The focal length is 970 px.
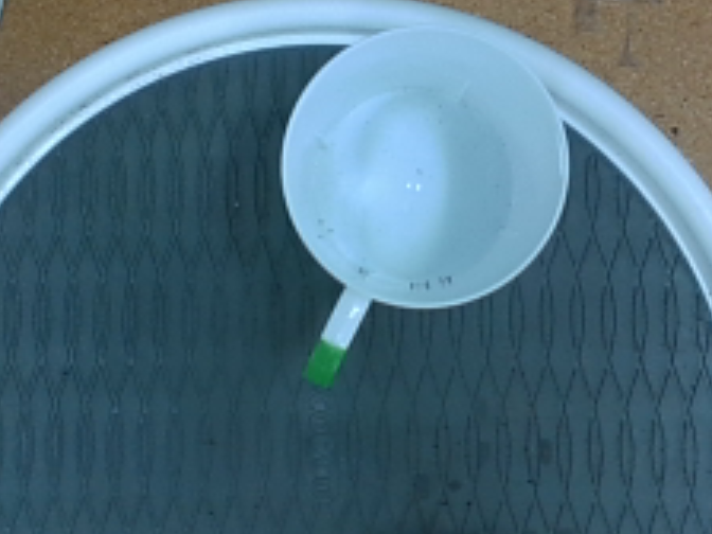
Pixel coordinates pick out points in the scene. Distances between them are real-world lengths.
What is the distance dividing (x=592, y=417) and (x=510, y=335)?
1.49 inches

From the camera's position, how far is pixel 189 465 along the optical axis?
12.79 inches

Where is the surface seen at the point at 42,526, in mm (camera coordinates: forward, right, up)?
(323, -104, -86)

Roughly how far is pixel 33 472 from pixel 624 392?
7.78 inches

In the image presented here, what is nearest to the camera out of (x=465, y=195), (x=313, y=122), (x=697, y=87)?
(x=313, y=122)

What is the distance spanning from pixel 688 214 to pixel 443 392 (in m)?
0.10

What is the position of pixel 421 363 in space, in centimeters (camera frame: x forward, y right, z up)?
(32.6, 2.2, -3.2)

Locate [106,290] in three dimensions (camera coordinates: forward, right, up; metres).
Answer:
(0.328, -0.085, -0.008)

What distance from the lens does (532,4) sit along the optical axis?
510mm

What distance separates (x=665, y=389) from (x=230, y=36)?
0.19 meters

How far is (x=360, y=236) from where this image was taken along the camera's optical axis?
31.6 centimetres

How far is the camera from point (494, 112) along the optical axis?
295mm

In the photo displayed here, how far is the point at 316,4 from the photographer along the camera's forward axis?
0.32 meters

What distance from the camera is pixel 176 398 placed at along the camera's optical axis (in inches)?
12.84

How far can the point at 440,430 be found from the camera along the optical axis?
1.069 feet

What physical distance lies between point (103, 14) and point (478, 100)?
0.938 feet

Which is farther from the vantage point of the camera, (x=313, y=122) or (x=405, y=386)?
(x=405, y=386)

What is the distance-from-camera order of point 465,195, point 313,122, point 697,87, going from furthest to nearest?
point 697,87, point 465,195, point 313,122

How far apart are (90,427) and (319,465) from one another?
7.8 centimetres

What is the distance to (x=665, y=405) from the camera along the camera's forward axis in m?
0.33

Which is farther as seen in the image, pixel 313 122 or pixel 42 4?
pixel 42 4

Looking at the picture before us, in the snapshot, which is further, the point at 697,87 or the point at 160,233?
the point at 697,87

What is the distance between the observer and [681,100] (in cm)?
50.7
